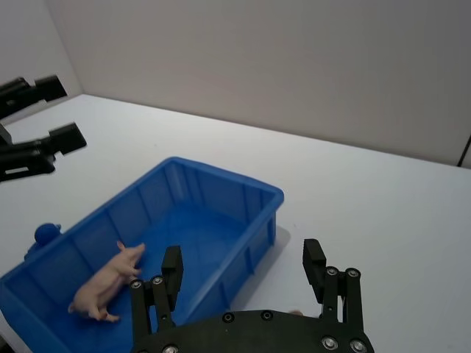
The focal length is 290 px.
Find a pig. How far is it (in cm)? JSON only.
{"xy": [93, 296], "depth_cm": 28.4}
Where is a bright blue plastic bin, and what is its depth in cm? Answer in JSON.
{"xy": [208, 209], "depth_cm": 40.7}
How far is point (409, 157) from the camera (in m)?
0.457
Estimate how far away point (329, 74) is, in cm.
46.8
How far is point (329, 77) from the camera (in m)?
0.471
